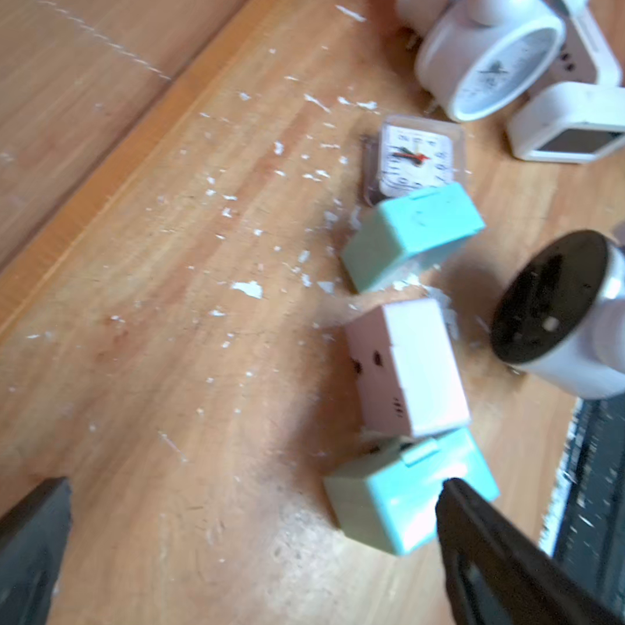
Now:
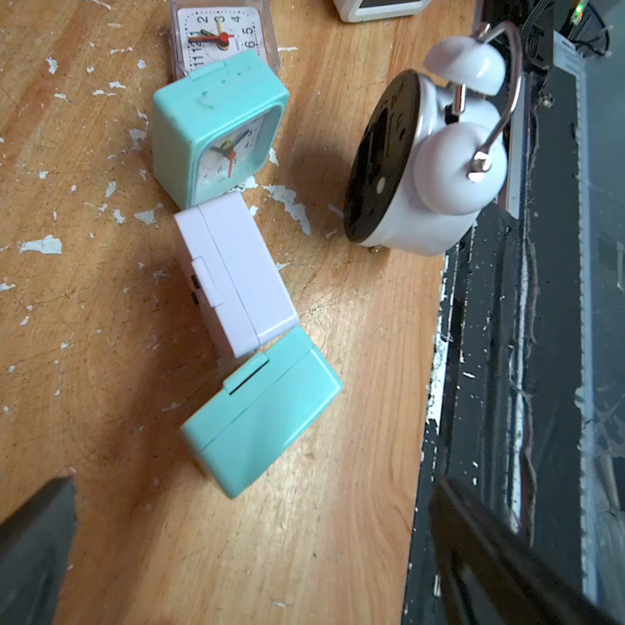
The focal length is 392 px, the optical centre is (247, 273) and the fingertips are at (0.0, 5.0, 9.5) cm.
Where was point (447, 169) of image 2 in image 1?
out of view
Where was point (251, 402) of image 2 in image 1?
[423, 480]
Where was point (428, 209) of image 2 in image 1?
[599, 361]
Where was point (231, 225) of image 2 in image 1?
[426, 327]
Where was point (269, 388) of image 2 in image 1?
[437, 473]
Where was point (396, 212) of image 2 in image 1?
[564, 353]
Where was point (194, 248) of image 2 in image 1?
[395, 337]
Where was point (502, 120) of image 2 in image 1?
out of view
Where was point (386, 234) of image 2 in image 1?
[545, 367]
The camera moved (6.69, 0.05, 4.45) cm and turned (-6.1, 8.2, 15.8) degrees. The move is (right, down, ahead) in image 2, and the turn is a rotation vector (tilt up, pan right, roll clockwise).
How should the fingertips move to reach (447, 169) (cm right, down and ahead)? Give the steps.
Same point in image 1: out of view, so can't triangulate
Depth by eye: about 15.8 cm
Right of the camera: about 8.1 cm
Down from the camera: about -3.9 cm
From the fingertips = (right, down, depth) - fingertips = (8.1, -3.9, 15.8) - (0.0, 5.0, 9.5) = (8.1, -8.9, 6.3) cm
Is that point where the fingertips would close? no
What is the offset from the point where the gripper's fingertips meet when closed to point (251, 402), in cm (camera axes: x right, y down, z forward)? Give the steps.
Same point in image 1: (423, 480)
Lens distortion: small
Without the rotation = (423, 480) rotated by (6.1, -8.2, -15.8) degrees = (393, 378)
Disparity in x = 393 - 251 = 142 px
Pixels from centre = 393 - 247 = 146 px
Depth = (focal length * move right - pixels from centre * move ahead) / disparity = (392 * 6.69 - 146 * 4.45) / 142 = (2622.48 - 649.7) / 142 = 1972.78 / 142 = 13.9 cm
Right of the camera: about 0.2 cm
Down from the camera: about 4.3 cm
From the fingertips = (right, down, depth) - fingertips = (0.2, 4.3, 13.9) - (0.0, 5.0, 9.5) = (0.2, -0.7, 4.4) cm
Is that point where the fingertips would close? no
